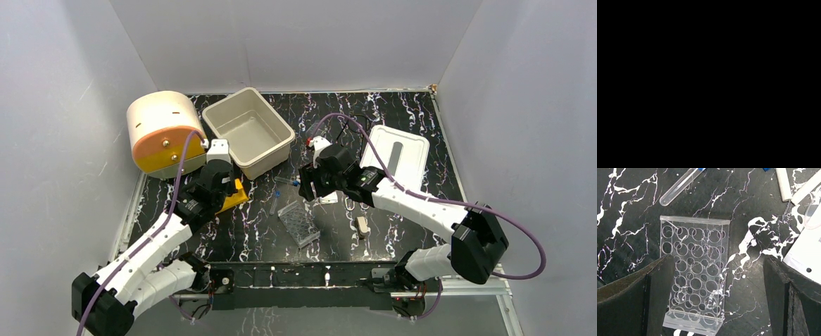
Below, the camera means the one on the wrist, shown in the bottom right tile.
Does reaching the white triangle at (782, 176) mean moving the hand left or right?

right

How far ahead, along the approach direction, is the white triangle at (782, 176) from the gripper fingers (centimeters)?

That'd be 11.7 centimeters.

